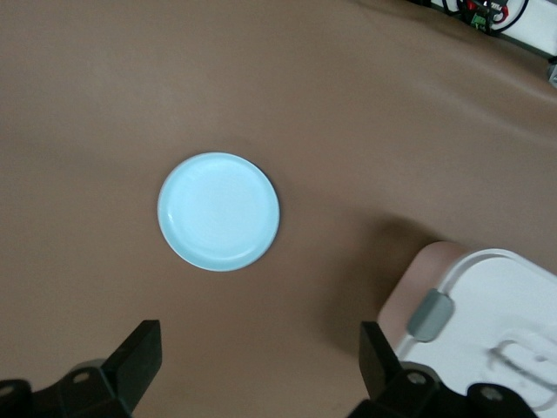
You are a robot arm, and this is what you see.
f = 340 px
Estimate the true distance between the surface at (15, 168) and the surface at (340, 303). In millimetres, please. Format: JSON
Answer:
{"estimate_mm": 563}
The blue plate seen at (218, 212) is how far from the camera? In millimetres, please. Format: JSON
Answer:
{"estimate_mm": 534}
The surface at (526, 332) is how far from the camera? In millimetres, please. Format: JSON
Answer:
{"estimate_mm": 426}
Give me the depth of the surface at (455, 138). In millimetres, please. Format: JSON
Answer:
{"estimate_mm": 532}
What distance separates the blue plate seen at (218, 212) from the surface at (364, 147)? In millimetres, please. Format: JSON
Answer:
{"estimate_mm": 250}
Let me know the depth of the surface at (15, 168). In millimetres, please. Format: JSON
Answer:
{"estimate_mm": 518}
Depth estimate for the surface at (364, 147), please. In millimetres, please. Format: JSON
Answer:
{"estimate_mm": 530}
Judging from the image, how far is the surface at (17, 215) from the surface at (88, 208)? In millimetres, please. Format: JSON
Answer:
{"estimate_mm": 112}
